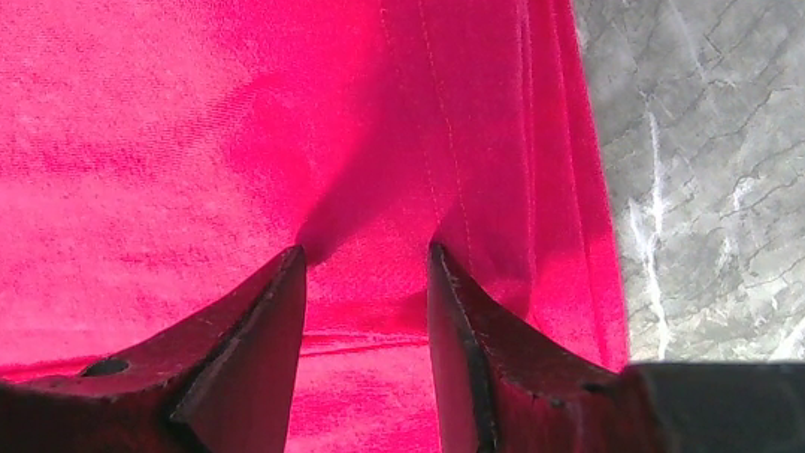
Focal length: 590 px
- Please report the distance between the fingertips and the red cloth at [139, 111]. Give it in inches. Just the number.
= 2.5
